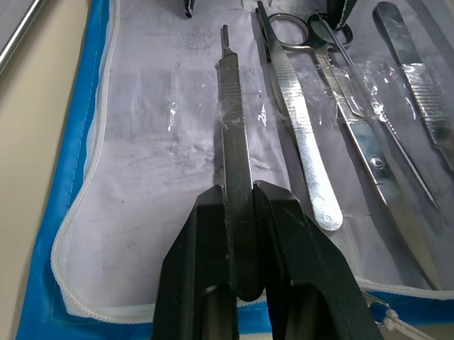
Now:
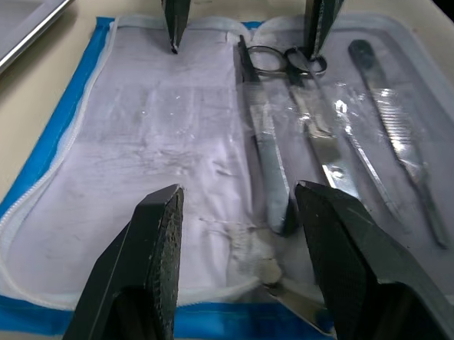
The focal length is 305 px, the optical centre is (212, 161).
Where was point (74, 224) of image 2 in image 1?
[122, 233]
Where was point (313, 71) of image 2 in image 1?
[339, 43]
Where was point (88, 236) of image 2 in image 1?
[139, 244]
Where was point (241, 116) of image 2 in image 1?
[272, 102]
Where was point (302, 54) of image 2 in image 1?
[326, 23]
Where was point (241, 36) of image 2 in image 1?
[259, 2]
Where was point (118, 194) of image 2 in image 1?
[160, 197]
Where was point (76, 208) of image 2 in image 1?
[120, 215]
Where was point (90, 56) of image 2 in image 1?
[95, 33]
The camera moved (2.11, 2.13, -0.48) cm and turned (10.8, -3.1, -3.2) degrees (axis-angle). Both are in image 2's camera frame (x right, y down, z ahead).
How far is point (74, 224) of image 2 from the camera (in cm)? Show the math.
In image 1: (122, 233)
Lens distortion: small
Corrected for the turn = (122, 233) rotated by (-10.8, 3.1, 3.2) degrees = (129, 291)
Disparity in y = 291 - 224 = 67 px
Pixels from centre = 291 - 161 = 130 px
Depth = (focal length · move down - pixels from centre · move ahead) / disparity = (305 · 2.13 - 130 · (-0.48)) / 67 = (649.65 - (-62.4)) / 67 = 712.05 / 67 = 10.6 cm
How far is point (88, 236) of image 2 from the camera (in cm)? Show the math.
In image 1: (139, 244)
Lens distortion: small
Corrected for the turn = (139, 244) rotated by (-10.8, 3.1, 3.2) degrees = (145, 304)
Disparity in y = 304 - 236 = 68 px
Pixels from centre = 304 - 161 = 143 px
Depth = (focal length · move down - pixels from centre · move ahead) / disparity = (305 · 2.13 - 143 · (-0.48)) / 68 = (649.65 - (-68.64)) / 68 = 718.29 / 68 = 10.6 cm
